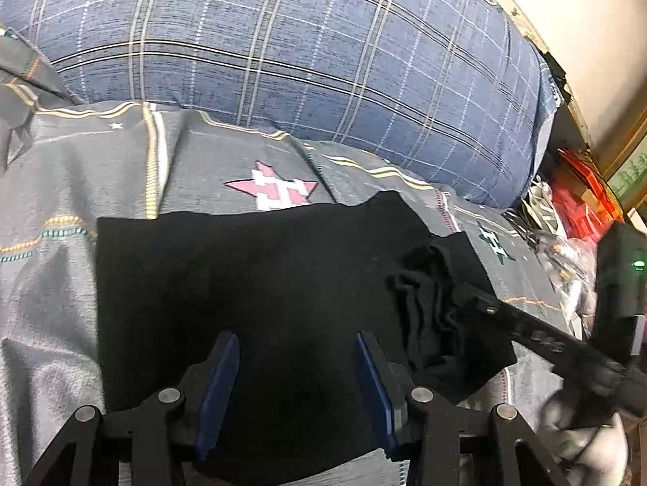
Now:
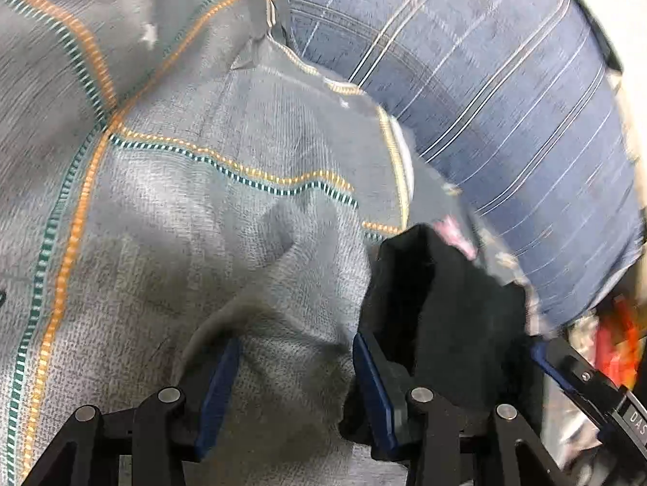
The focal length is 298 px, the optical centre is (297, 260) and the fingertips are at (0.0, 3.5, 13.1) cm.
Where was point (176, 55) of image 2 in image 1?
out of view
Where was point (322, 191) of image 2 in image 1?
[50, 237]
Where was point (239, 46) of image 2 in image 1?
[5, 144]
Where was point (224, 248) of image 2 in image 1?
out of view
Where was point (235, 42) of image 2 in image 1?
out of view
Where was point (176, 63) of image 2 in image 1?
out of view
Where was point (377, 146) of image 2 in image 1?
[136, 152]
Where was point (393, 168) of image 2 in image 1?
[147, 165]
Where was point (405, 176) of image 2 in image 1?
[157, 166]
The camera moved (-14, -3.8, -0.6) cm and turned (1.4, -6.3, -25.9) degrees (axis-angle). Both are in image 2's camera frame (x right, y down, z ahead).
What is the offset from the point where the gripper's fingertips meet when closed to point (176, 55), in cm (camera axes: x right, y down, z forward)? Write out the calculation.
Same point in image 1: out of view, so can't triangulate
Estimated depth ≈ 14.9 cm
Right of the camera ≈ -7.9 cm
Down from the camera ≈ -13.4 cm
From the fingertips = (right, down, depth) − fingertips = (-7.9, -13.4, 14.9) − (0.0, 3.5, 13.1) = (-7.9, -16.9, 1.8) cm
Is that point where the fingertips would close? no
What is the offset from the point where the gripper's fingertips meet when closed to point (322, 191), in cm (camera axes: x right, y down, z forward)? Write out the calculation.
Same point in image 1: (50, 237)
Lens distortion: too large to triangulate
Estimated depth ≈ 16.6 cm
Right of the camera = (x − centre x) × depth ÷ focal length = (322 − 297) × 16.6 ÷ 298 = 1.4 cm
Down from the camera = (y − centre y) × depth ÷ focal length = (191 − 260) × 16.6 ÷ 298 = -3.8 cm
From the fingertips = (right, down, depth) − fingertips = (1.4, -3.8, 16.6) − (0.0, 3.5, 13.1) = (1.4, -7.3, 3.5) cm
Is that point where the fingertips would close? no
